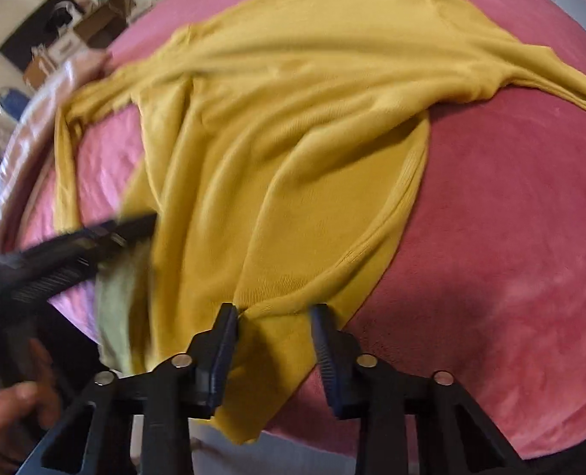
i need the depth for the spot at pixel column 99, row 99
I need it in cm. Just the number.

26.2

Could you tell me how far apart the spot at pixel column 99, row 99 and the spot at pixel column 275, row 297 really are, in cm? Just the number.

37.6

Find the distance between the spot at pixel column 412, row 70 and the camera. I need it in cm. Just the number.

14.5

